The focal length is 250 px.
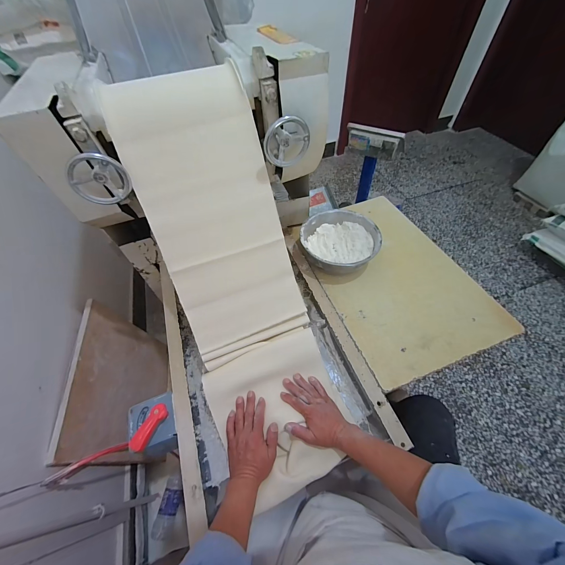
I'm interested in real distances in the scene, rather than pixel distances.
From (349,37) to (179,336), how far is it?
216.9 cm

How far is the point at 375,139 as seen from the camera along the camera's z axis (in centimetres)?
102.5

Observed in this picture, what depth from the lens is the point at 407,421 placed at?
1.927 feet

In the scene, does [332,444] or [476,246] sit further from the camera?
[476,246]

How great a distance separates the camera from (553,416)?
1000mm

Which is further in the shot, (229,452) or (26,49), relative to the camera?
(26,49)

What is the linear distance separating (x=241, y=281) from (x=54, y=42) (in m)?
1.149

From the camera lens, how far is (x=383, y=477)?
40.3cm

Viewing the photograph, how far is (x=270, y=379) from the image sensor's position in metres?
0.577

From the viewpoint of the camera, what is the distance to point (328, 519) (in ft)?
1.391

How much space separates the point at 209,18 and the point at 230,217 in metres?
0.533

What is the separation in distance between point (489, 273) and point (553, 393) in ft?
2.073

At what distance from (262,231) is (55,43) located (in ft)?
3.633

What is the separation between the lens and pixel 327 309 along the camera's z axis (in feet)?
2.132

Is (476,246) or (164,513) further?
(476,246)

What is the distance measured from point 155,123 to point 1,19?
902 millimetres

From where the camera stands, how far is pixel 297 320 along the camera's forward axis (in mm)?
621

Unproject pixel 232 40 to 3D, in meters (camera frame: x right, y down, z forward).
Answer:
(-0.113, -0.552, 0.571)

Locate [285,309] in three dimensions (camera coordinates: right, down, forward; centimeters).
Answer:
(0.7, 6.7, 61.5)

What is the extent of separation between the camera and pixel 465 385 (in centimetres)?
108.7

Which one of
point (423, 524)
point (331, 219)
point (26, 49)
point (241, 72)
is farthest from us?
point (26, 49)

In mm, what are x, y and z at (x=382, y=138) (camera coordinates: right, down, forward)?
(402, -582, 1011)

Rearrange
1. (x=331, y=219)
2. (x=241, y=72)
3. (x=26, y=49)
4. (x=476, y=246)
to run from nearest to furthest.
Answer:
(x=241, y=72) → (x=331, y=219) → (x=26, y=49) → (x=476, y=246)
